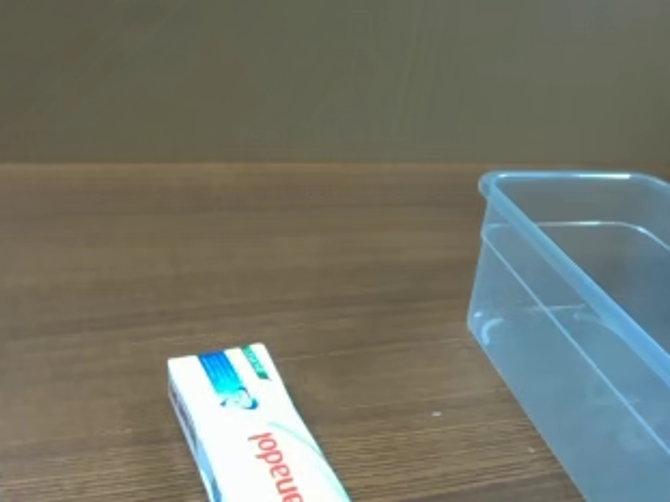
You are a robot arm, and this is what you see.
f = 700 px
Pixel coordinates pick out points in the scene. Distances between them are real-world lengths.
What is the direct line distance between the point at x=194, y=352 and the point at x=141, y=14? Round it. -> Looks like 0.29 metres.
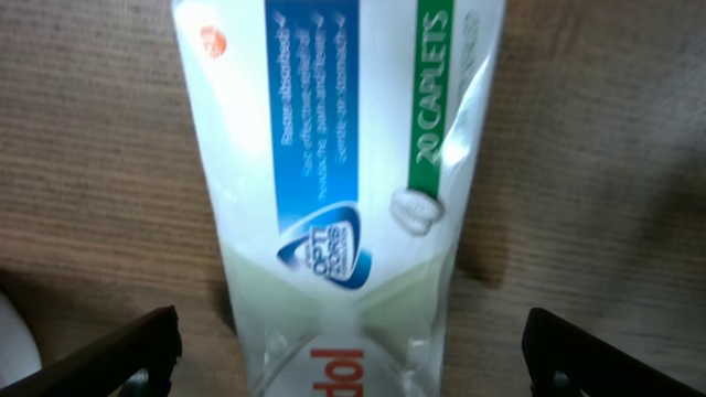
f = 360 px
What is the direct line distance between the point at x=563, y=207 and the point at x=511, y=34? Round it. -> Looks like 0.05 metres.
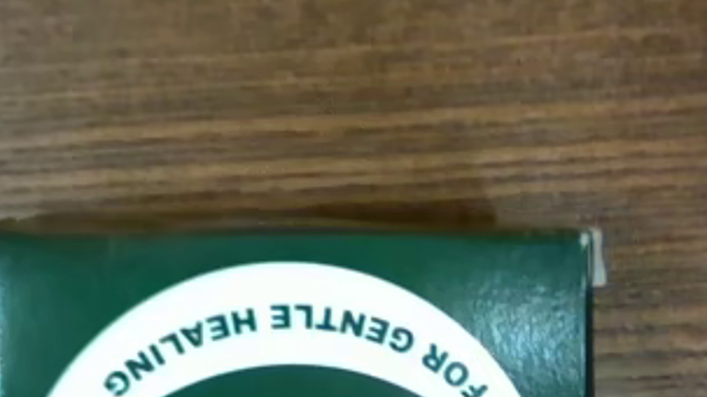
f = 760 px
What is the direct line distance between the point at x=563, y=8 and the point at x=348, y=379? Round it. -> Looks like 0.06 metres.
